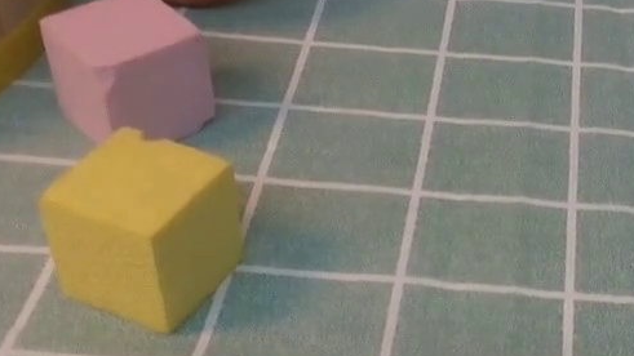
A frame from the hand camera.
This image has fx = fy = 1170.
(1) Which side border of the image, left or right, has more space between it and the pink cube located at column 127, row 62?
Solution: right
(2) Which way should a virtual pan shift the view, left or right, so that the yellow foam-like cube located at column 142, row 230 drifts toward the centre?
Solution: left
